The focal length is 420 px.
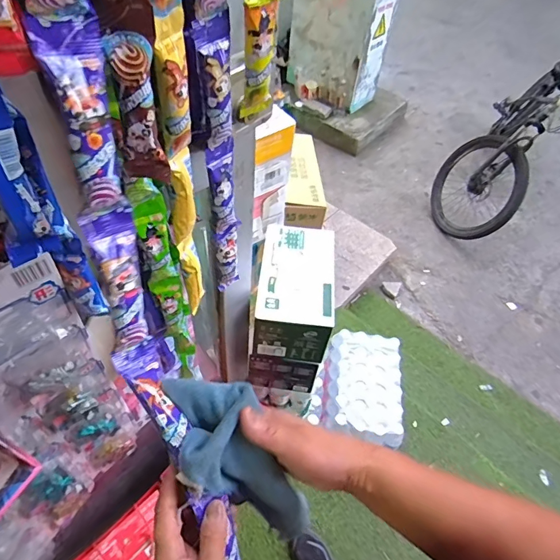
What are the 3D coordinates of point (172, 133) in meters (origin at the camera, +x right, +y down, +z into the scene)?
(-0.097, -0.132, 0.382)

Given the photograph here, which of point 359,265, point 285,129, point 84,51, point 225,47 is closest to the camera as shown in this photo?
point 84,51

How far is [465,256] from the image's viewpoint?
263.4 centimetres

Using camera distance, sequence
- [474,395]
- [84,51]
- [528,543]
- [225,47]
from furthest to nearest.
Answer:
[474,395]
[225,47]
[528,543]
[84,51]

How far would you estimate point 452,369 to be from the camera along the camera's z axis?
6.910ft

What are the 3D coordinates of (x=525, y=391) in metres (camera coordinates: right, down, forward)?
(1.215, 0.554, 2.091)

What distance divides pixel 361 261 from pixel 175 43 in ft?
6.64

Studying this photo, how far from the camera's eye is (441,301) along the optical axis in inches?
93.97

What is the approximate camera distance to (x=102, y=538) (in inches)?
35.57

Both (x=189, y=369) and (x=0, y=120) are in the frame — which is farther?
(x=189, y=369)

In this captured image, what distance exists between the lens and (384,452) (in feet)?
1.21

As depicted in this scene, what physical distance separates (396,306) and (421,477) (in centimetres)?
202.7

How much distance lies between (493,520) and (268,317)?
0.56 metres

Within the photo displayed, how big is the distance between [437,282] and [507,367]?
1.916 ft

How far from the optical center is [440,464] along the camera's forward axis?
58.61 inches

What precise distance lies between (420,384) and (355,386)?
1.936 feet

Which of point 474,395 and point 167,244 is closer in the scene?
point 167,244

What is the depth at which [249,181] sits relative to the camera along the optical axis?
648 millimetres

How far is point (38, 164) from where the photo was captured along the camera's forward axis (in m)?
0.33

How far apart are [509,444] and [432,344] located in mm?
584

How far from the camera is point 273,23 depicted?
37.7cm

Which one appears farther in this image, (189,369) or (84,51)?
(189,369)

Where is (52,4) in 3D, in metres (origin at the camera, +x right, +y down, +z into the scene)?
(-0.128, -0.155, 0.238)
